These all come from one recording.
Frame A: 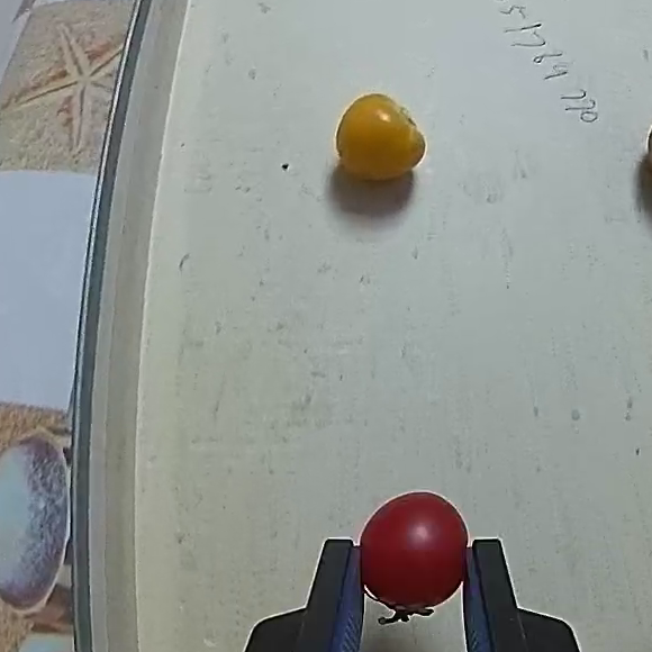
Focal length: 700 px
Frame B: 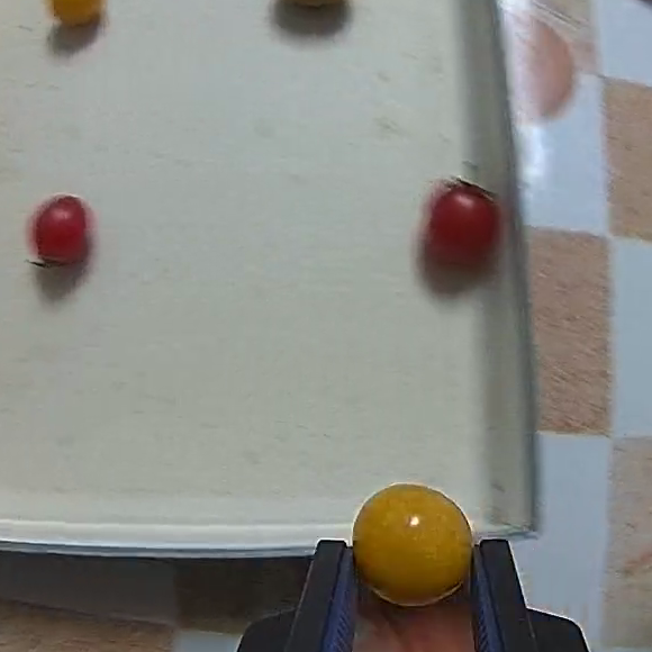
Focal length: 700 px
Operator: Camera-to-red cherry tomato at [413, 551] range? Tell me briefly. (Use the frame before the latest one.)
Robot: It's about 116 millimeters away.
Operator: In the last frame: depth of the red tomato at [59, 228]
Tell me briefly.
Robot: Close to 186 millimeters.
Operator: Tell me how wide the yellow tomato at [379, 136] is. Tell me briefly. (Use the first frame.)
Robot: Roughly 22 millimeters.
